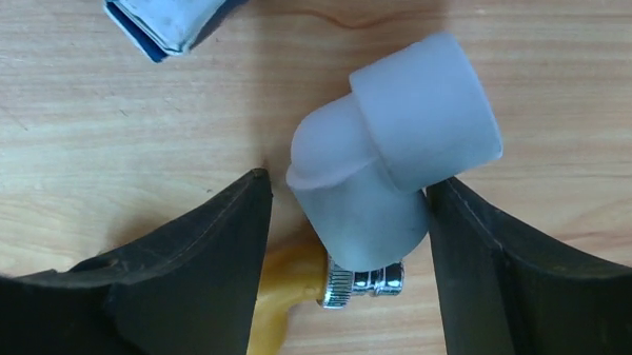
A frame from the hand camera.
**Question:** Say whether the arm needs to shift left or right to align with the white elbow fitting.
**Answer:** right

**Question:** How far does the camera sit from the white elbow fitting, in cm? Leave out the unit.
**Answer:** 10.8

